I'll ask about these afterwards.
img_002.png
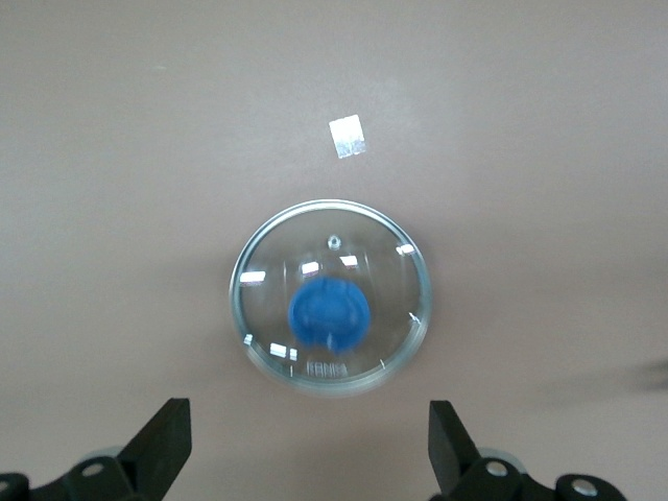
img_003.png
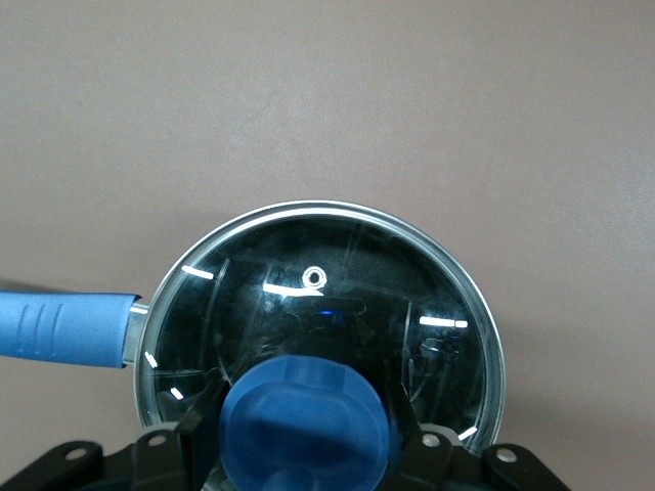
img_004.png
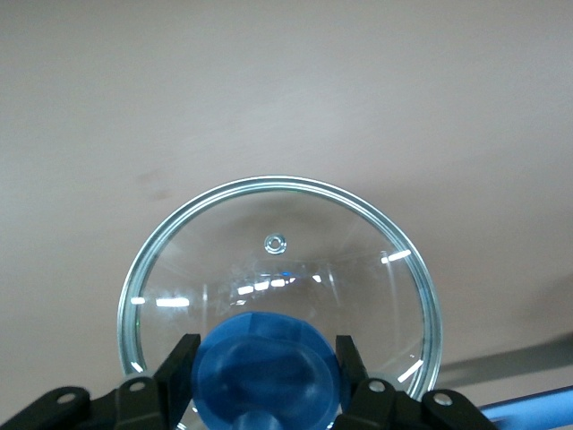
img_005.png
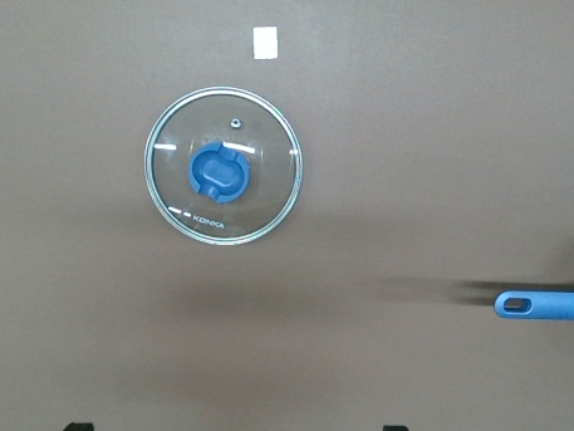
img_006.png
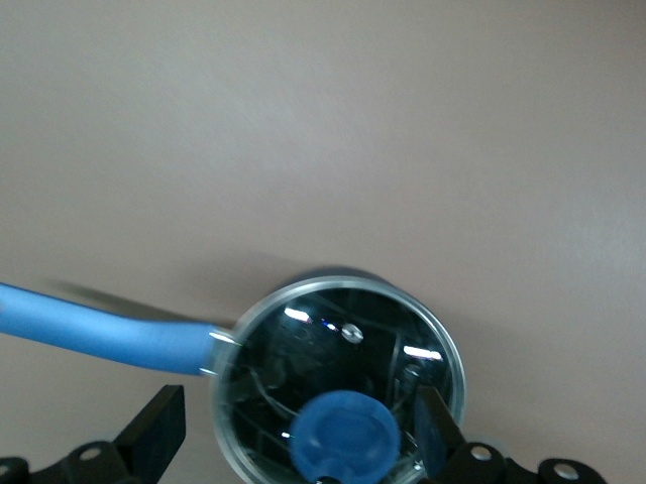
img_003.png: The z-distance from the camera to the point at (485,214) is 259 millimetres.
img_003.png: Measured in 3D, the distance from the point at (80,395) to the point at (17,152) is 171 millimetres.
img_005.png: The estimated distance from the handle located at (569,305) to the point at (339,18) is 372 millimetres.
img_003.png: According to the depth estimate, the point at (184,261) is 176 millimetres from the camera.
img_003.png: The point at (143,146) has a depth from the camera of 260 millimetres.
